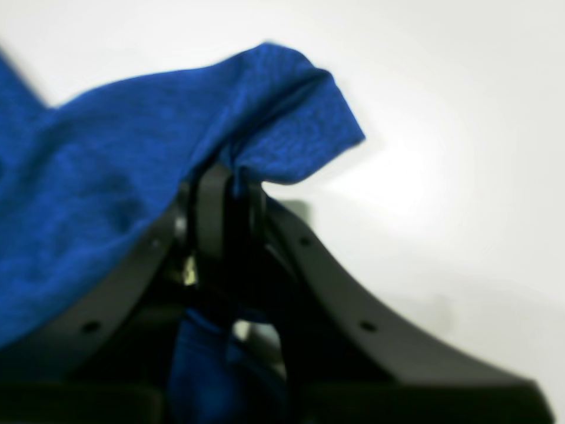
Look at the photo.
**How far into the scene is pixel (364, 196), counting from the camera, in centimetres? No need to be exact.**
Approx. 11 cm.

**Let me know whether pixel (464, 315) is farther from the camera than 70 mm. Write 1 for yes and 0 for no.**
1

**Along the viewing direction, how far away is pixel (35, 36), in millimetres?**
Approx. 126 mm.

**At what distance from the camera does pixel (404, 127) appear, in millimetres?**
Approx. 111 mm.

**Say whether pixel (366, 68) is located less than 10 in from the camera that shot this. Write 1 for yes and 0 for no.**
1

